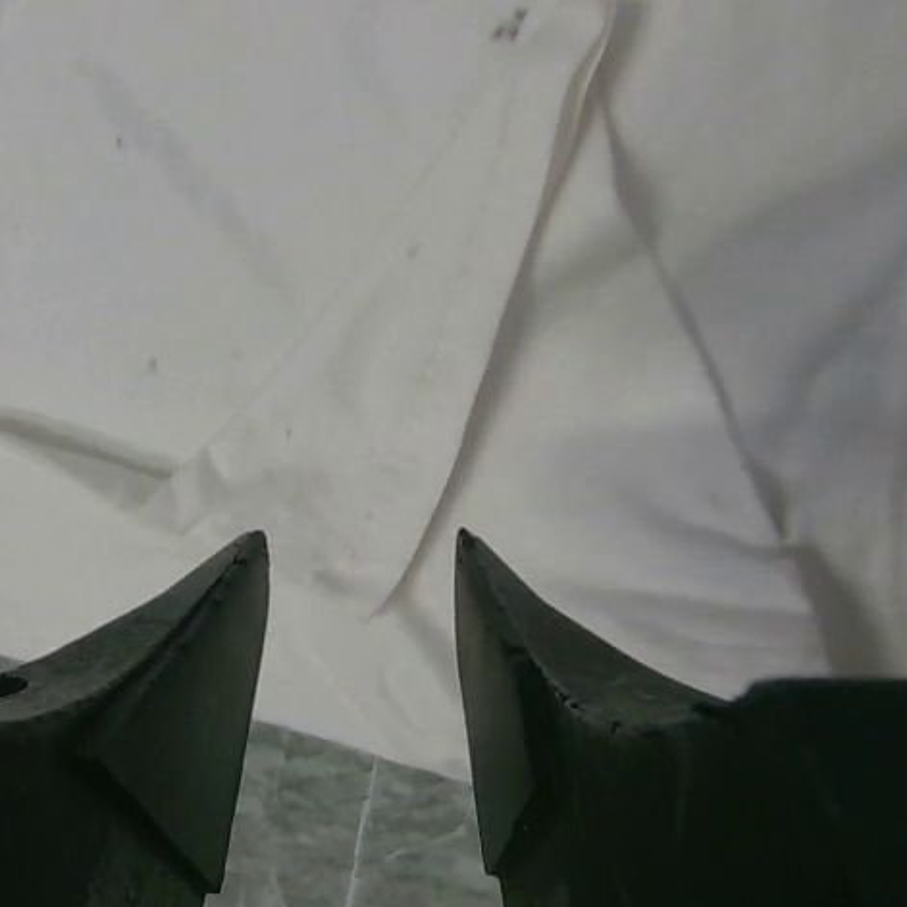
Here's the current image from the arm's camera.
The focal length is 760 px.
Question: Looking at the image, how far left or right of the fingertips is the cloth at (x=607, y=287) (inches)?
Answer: 2.5 inches right

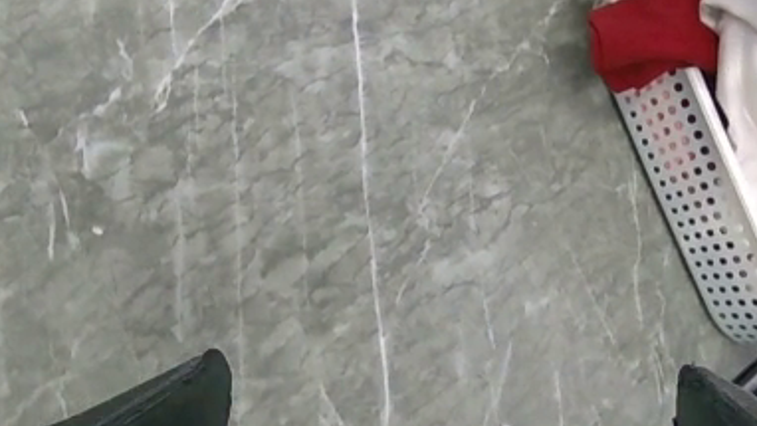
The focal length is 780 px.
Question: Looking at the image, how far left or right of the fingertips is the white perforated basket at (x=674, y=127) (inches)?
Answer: 5.4 inches right

